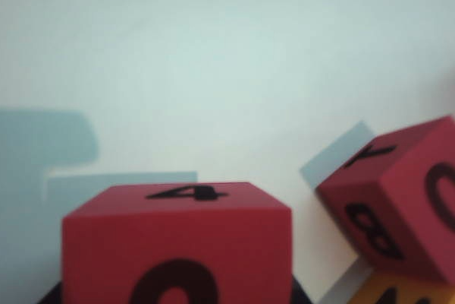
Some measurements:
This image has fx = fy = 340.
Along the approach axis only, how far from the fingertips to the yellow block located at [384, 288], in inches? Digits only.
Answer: 1.7
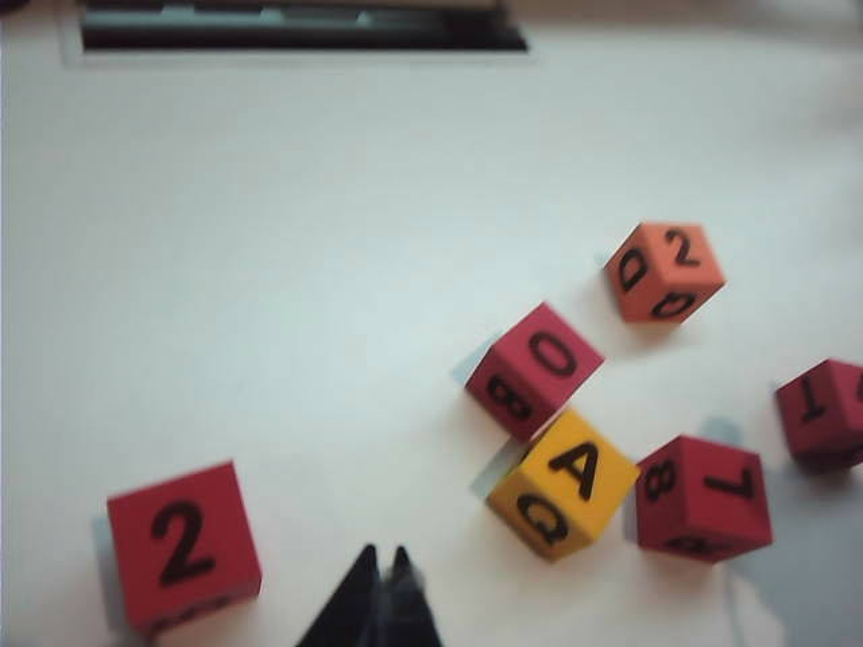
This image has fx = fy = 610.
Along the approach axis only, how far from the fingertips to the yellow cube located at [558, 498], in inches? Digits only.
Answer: 6.3
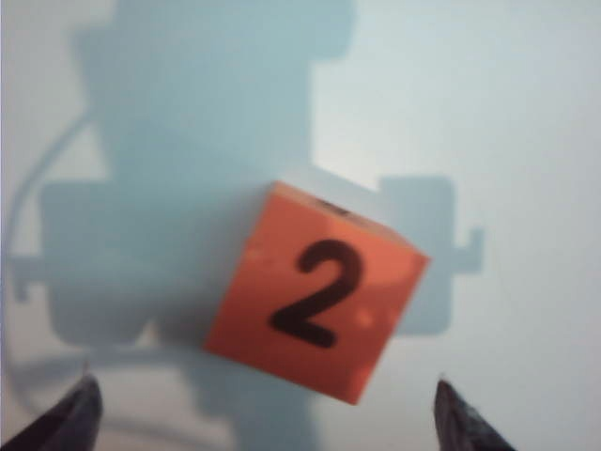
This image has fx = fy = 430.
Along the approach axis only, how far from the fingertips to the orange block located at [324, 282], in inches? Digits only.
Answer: 1.4
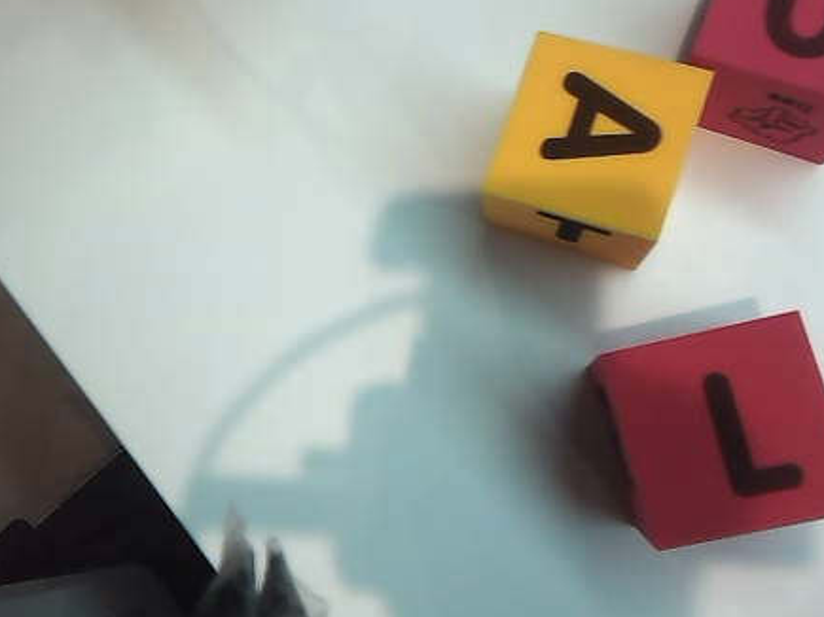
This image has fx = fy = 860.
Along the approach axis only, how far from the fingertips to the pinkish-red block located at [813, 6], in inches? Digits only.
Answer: 6.8
